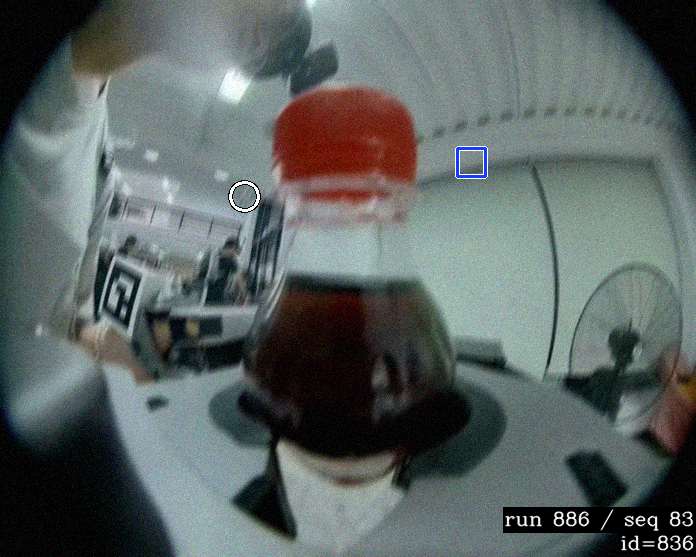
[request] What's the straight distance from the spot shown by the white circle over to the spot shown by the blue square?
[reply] 7.58 metres
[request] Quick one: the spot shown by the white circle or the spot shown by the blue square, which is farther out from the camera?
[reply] the spot shown by the white circle
